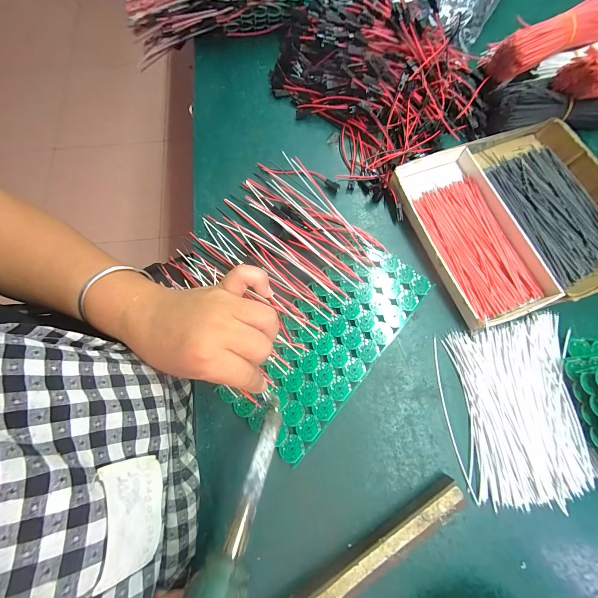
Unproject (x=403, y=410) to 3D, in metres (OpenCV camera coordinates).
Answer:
(0.096, 0.103, 0.255)

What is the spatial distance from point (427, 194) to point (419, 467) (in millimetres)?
271

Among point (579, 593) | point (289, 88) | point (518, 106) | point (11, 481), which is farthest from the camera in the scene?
point (289, 88)

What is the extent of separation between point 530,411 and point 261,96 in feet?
1.49

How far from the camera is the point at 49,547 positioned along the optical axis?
0.13 metres

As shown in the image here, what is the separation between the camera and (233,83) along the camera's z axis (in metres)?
0.36

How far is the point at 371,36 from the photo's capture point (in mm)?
311

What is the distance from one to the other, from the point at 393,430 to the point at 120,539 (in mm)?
209

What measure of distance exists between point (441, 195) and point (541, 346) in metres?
0.18

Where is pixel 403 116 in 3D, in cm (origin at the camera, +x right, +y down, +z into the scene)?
(12.0, -20.9, 31.5)

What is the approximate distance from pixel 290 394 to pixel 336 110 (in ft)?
1.08

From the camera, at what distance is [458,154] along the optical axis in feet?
1.02

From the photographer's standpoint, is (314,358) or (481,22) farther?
(481,22)

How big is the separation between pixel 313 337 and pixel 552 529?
0.820ft

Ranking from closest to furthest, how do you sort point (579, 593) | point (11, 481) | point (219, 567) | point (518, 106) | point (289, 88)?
point (11, 481) → point (219, 567) → point (579, 593) → point (518, 106) → point (289, 88)

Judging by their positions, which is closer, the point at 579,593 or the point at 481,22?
the point at 579,593

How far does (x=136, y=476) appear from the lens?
0.17 metres

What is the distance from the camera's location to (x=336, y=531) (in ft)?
0.76

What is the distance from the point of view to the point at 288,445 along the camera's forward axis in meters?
0.24

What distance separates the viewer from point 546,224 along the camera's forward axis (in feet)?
0.95

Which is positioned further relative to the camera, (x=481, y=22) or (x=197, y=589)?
(x=481, y=22)

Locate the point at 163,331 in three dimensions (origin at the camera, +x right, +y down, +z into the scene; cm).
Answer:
(-9.7, 2.3, 19.8)

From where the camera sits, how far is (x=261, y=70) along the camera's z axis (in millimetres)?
366
